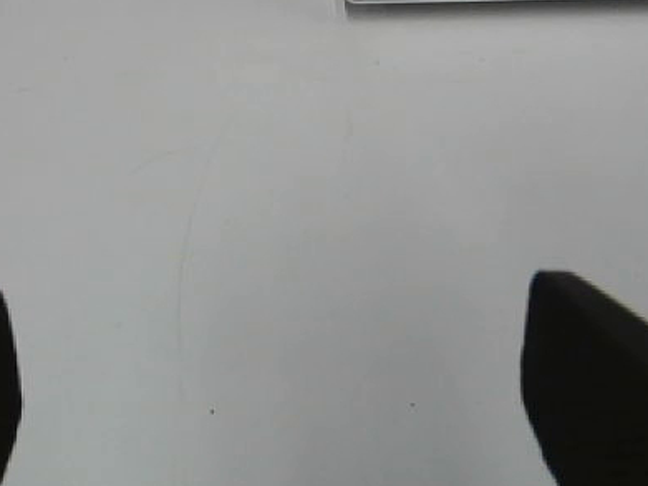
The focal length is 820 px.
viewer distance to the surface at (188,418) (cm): 37
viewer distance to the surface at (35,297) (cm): 40
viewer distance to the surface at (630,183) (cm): 45
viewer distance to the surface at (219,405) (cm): 37
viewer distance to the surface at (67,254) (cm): 41
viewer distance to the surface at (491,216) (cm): 44
